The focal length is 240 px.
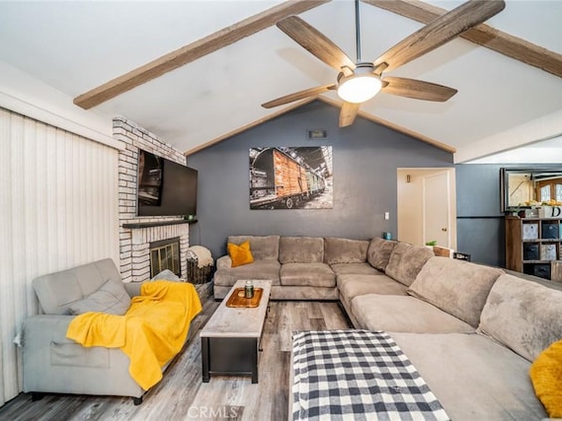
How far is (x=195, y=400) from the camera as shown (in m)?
1.65

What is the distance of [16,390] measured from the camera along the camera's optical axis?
172 cm

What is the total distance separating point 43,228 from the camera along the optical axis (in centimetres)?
194

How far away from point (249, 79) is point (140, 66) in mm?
1186

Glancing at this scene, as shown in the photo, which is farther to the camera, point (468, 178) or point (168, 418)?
point (468, 178)

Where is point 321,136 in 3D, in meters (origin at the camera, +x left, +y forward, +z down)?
(-0.73, 4.24, -1.32)

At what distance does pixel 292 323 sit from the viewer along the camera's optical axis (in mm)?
2714

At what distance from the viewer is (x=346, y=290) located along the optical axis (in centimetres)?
272

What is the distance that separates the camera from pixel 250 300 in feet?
7.54

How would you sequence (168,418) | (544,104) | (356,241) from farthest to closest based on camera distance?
(356,241)
(544,104)
(168,418)

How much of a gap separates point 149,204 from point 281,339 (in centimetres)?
208

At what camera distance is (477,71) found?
2304 mm

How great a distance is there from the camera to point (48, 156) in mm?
1985

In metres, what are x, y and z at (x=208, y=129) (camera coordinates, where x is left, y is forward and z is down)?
(1.12, 3.74, -1.26)

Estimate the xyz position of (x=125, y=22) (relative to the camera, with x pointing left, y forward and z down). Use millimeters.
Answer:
(1063, 1665, -1297)

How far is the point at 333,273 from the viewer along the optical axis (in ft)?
11.1

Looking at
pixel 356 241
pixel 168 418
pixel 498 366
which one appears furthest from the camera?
pixel 356 241

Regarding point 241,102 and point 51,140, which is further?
point 241,102

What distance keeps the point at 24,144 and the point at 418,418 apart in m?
2.89

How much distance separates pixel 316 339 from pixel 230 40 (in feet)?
8.09

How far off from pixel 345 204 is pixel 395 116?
1635mm

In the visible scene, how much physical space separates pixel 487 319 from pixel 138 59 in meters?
3.26
